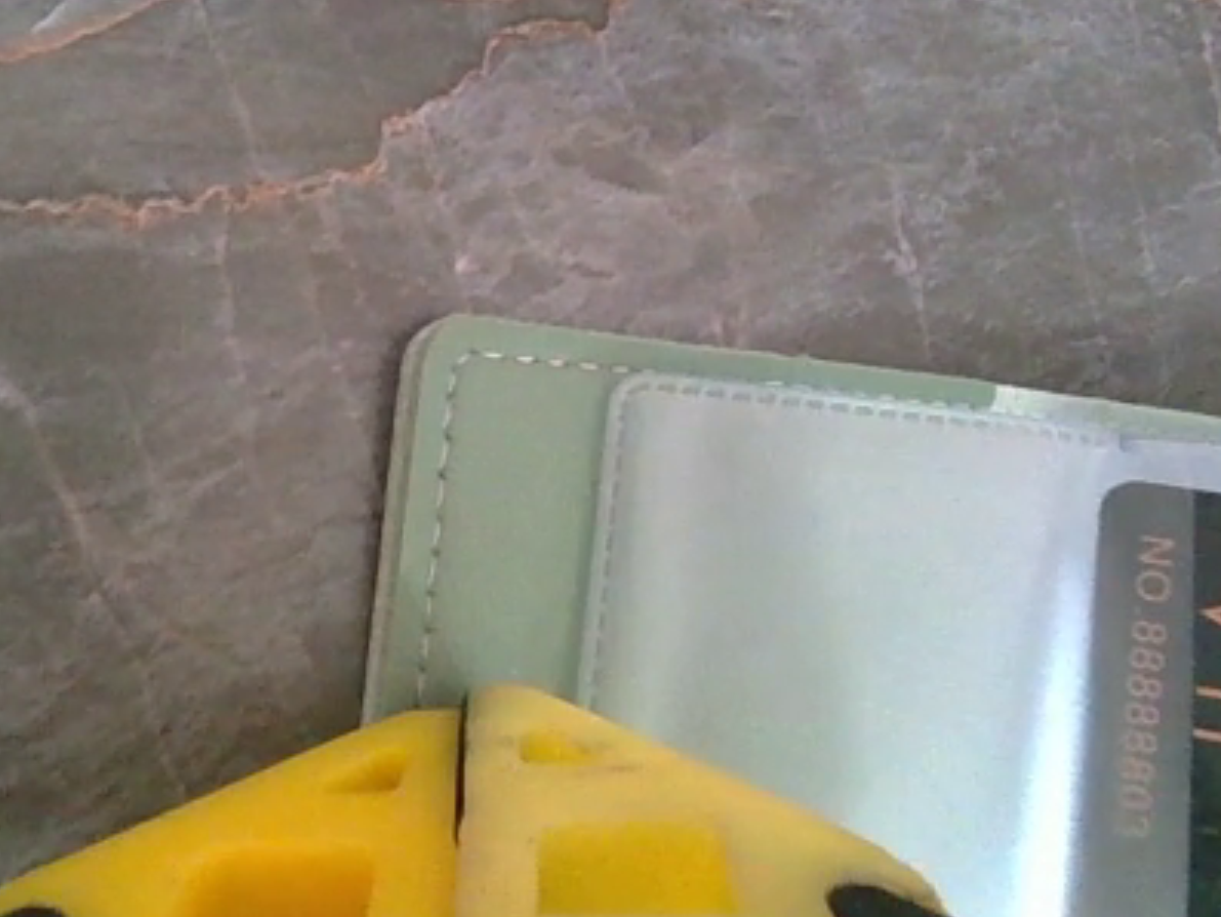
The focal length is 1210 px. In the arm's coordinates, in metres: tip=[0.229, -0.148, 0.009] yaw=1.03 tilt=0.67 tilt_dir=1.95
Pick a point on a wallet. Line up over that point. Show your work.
Wallet: pixel (1117, 660)
Where the gripper would land: (461, 743)
Gap right in the picture ~ 0.059 m
Gap up in the picture ~ 0.003 m
Picture right, in the arm's axes = (cos(yaw), sin(yaw)) = (cos(1.03), sin(1.03)) = (0.515, 0.857)
Picture up, in the arm's axes = (-sin(yaw), cos(yaw)) = (-0.857, 0.515)
Move = gap right * picture right + gap up * picture up = 0.059 * (0.515, 0.857) + 0.003 * (-0.857, 0.515) = (0.028, 0.052) m
New position = tip + move = (0.229, -0.148) + (0.028, 0.052) = (0.257, -0.096) m
Distance to move = sqrt(0.028**2 + 0.052**2) = 0.059 m
Already lined up (within 0.02 m)? 0.059 >= 0.02, so no
